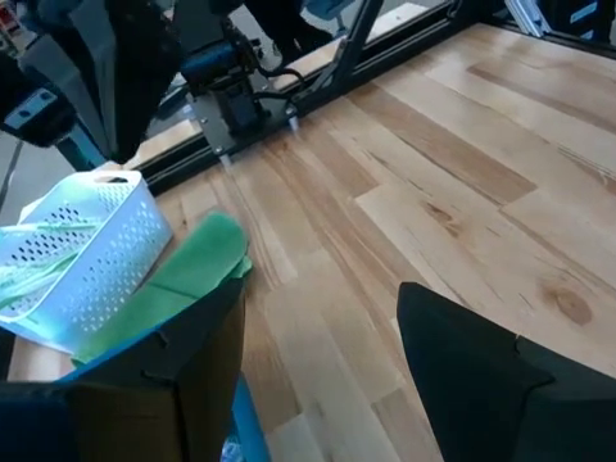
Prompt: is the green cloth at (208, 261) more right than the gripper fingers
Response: no

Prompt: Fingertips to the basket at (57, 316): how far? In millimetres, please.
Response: 340 mm

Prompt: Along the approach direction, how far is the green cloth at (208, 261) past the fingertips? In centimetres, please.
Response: 29.7 cm

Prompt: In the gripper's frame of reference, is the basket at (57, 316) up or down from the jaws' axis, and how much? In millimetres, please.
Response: down by 138 mm

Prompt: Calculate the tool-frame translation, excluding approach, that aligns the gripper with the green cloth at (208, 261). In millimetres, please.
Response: left by 91 mm, down by 116 mm

